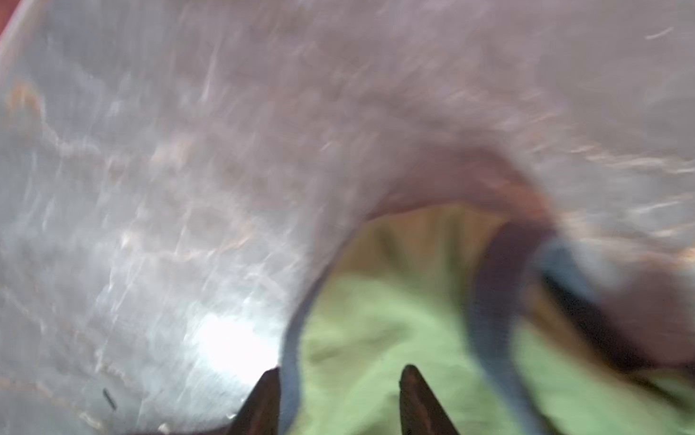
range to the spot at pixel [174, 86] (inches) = 6
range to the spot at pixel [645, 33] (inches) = 5
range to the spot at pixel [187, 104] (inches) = 6
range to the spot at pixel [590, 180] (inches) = 6
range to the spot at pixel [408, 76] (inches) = 6
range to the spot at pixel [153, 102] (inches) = 6
